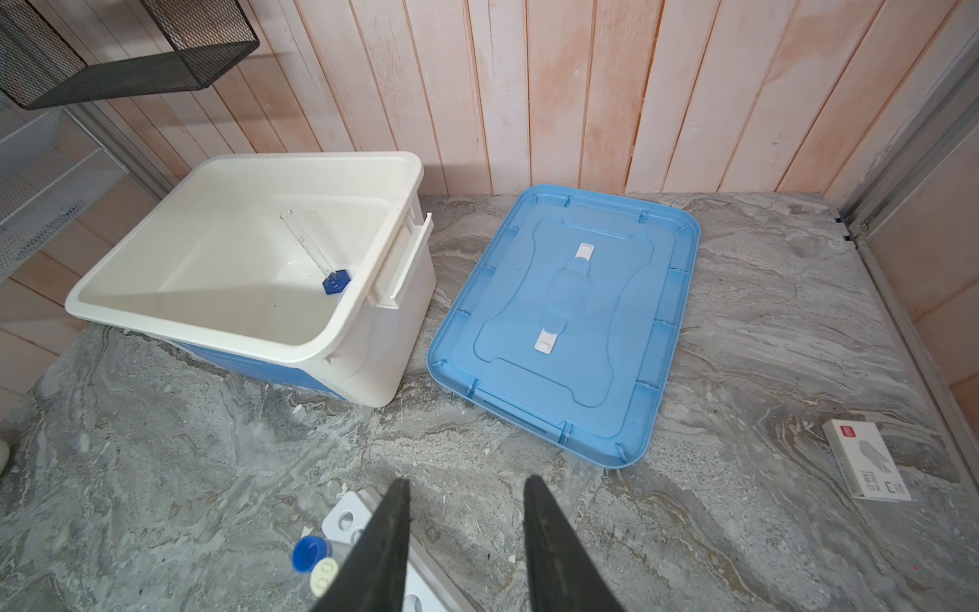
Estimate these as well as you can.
What's the hand-relative offset to the rack at (344, 519)? Round it. Spell it out.
Answer: Four inches left / eight inches down / five inches forward
Moving forward 9 inches along where it's aimed, does the hand stay short of the small white box at (866, 465)? Reply YES or NO.
Answer: NO
Please say if the small white box at (866, 465) is on the left or right of the tool.
Answer: Right
